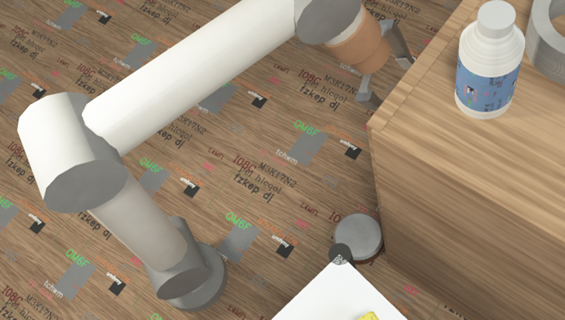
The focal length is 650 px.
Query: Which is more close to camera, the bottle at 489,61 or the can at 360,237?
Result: the bottle
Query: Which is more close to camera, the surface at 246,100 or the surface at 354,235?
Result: the surface at 354,235
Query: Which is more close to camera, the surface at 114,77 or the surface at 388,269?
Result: the surface at 388,269
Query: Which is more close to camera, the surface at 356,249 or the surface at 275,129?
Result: the surface at 356,249
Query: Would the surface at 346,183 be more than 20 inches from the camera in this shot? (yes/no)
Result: yes
